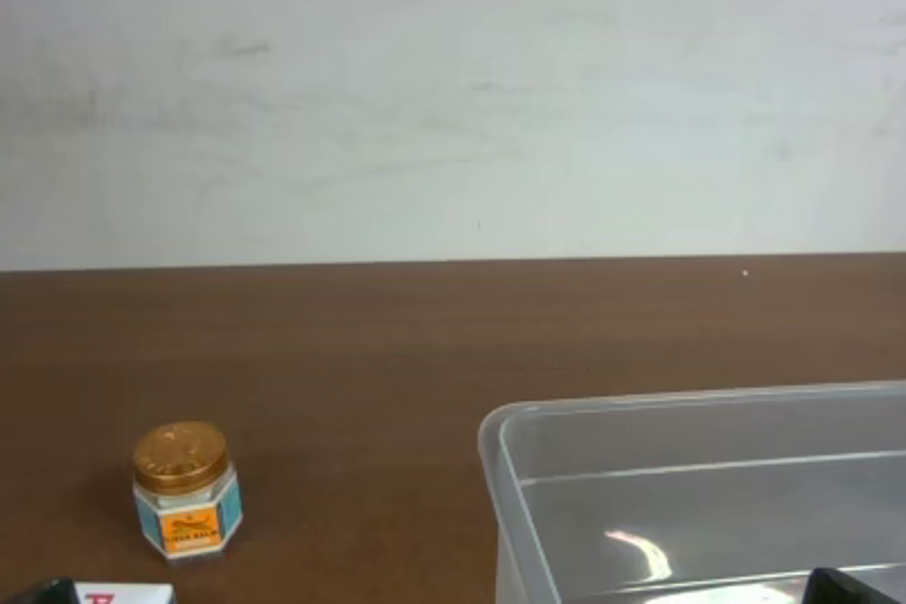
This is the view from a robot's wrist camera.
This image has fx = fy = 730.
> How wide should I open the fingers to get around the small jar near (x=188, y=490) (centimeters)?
about 4.1 centimeters
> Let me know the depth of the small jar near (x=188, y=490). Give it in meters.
about 0.305 meters
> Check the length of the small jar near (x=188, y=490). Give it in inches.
about 2.3 inches
